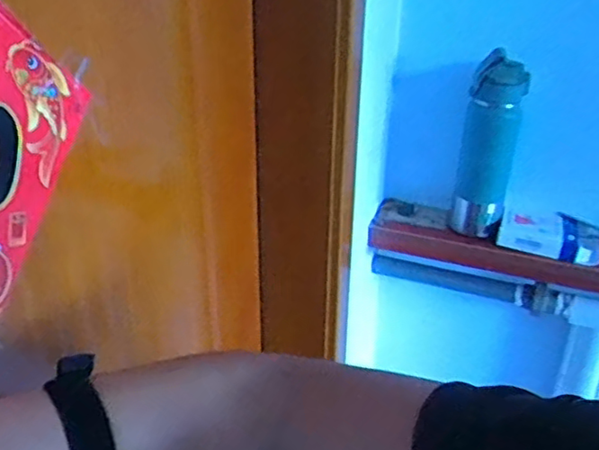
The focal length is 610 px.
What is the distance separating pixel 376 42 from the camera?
36.93 inches

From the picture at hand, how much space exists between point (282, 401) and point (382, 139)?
0.739 metres

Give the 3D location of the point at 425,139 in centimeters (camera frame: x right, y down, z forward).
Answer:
(20.6, -14.0, 100.0)

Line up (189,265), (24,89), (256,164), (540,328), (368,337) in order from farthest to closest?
(368,337) → (540,328) → (256,164) → (189,265) → (24,89)

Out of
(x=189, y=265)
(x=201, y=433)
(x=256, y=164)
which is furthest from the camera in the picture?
(x=256, y=164)

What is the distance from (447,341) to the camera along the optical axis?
44.29 inches

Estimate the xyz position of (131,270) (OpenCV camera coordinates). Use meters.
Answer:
(-0.185, 0.050, 0.677)

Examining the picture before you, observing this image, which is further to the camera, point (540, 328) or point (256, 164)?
point (540, 328)

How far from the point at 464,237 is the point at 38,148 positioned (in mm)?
743

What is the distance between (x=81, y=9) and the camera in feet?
1.458

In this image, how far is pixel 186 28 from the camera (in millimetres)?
593

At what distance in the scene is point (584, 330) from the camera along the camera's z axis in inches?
39.95

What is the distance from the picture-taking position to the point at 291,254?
844 millimetres

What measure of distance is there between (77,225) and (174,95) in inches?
6.64

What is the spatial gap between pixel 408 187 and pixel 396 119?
120 mm

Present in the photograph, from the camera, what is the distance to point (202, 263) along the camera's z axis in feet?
2.311

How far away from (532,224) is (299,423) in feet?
2.479

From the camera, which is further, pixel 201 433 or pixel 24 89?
pixel 24 89

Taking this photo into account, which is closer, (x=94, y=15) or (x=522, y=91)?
(x=94, y=15)

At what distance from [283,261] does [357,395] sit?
1.672 ft

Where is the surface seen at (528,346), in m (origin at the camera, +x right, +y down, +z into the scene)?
(0.398, 0.210, 1.066)

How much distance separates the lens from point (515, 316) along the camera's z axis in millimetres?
1059

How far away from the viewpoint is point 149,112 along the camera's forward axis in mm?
554
